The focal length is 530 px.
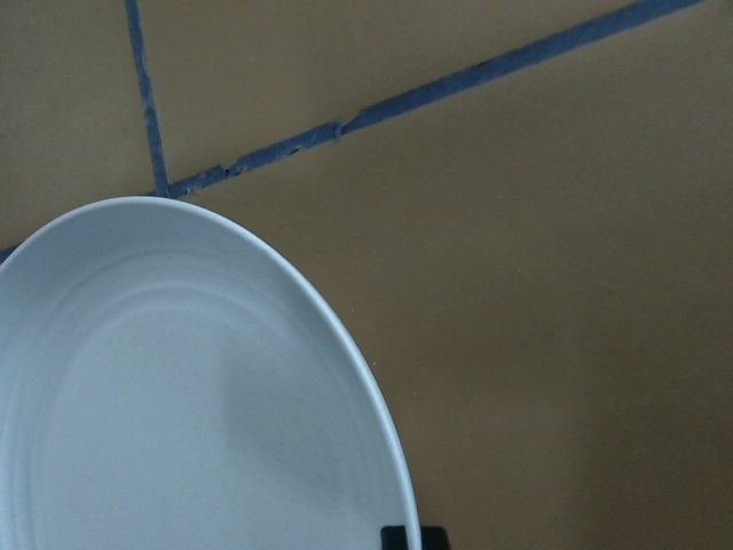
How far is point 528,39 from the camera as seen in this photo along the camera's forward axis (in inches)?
9.75

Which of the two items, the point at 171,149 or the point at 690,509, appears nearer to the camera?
the point at 690,509

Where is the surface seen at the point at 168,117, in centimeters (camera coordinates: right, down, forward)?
(-12.7, -10.0, 33.9)

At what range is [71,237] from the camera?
19.0 centimetres

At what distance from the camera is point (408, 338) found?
0.269m

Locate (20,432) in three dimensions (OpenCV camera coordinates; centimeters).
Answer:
(-14.6, 6.7, 22.1)

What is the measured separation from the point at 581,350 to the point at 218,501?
0.533 feet

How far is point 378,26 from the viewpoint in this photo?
0.279 meters

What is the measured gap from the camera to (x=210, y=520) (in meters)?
0.187

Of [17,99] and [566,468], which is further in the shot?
[17,99]

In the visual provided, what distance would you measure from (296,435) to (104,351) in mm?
88

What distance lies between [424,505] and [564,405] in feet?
0.283

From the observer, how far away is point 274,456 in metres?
0.181

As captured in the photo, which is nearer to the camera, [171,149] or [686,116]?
[686,116]

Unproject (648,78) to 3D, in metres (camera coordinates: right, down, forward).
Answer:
(0.120, -0.083, 0.226)

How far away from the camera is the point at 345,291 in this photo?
28.4 centimetres

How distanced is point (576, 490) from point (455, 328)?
89mm

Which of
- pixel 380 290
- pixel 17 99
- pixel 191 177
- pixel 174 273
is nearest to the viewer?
pixel 174 273

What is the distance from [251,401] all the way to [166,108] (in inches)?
9.20

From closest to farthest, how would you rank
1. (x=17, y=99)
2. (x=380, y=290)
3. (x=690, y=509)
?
1. (x=690, y=509)
2. (x=380, y=290)
3. (x=17, y=99)

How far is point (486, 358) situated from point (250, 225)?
0.154m

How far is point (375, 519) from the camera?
0.533 ft

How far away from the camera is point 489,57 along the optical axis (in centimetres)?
25.5
